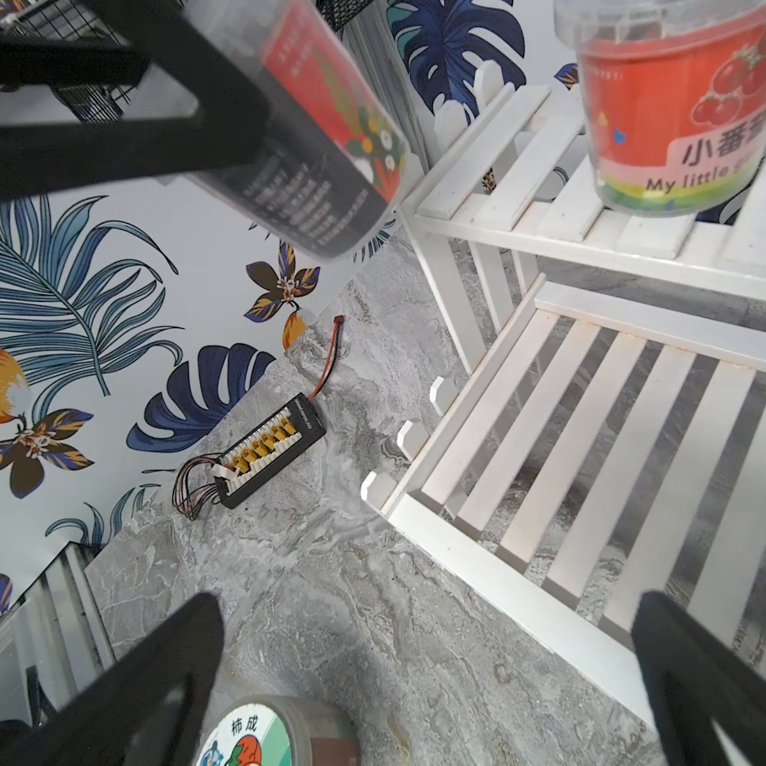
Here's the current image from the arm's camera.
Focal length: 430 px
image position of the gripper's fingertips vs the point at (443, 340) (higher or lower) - lower
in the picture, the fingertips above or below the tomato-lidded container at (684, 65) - below
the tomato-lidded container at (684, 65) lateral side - right
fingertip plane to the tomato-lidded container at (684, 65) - 7.1 cm
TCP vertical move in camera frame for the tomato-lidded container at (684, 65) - up
